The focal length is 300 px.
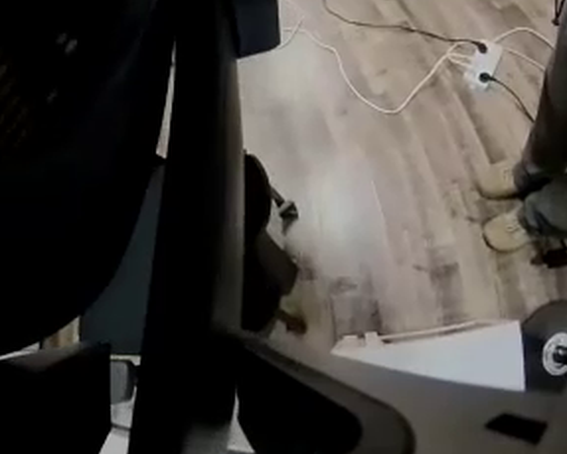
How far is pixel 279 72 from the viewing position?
140.1 centimetres

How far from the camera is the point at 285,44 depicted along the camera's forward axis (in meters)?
1.438

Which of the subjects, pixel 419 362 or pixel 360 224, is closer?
pixel 419 362

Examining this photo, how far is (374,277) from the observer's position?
42.98 inches

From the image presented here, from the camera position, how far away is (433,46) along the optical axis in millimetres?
1231

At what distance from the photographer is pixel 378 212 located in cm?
114.0

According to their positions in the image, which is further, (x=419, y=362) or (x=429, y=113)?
(x=429, y=113)

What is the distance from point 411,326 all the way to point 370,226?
1.220 feet

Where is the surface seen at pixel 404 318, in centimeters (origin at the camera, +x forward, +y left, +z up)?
(103.8, -41.4, -30.7)

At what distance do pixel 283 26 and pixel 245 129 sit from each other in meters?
0.674

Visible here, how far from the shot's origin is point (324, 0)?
144.8 centimetres

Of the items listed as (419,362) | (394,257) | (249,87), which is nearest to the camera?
(419,362)

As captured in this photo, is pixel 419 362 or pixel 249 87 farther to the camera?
pixel 249 87

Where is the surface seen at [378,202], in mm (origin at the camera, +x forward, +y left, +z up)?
(1148, -352, 87)

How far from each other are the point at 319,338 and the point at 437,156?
0.787 m

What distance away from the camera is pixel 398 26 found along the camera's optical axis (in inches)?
51.11

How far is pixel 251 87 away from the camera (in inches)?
56.07

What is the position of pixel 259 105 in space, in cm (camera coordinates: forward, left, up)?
(138.6, 9.2, 58.6)

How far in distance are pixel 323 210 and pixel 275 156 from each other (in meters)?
0.318

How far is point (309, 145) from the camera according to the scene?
4.170 feet

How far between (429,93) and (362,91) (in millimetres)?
279

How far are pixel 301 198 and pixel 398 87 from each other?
2.075ft

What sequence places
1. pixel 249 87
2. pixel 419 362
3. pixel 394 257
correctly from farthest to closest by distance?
1. pixel 249 87
2. pixel 394 257
3. pixel 419 362
